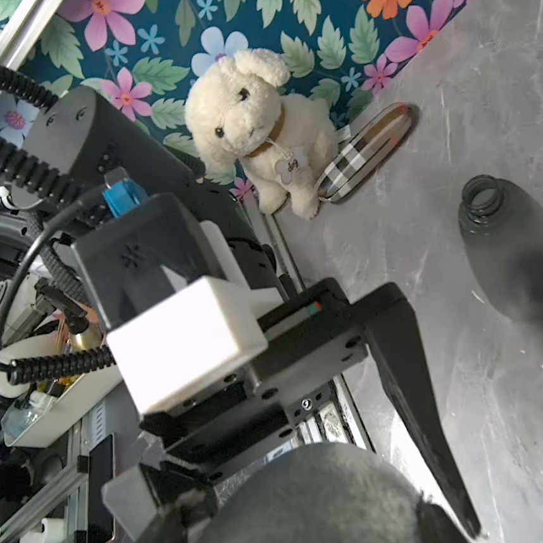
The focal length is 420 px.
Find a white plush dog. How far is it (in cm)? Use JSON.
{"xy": [253, 127], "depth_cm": 53.6}
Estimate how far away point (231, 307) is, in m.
0.115
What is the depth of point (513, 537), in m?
0.346
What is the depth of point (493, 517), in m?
0.359
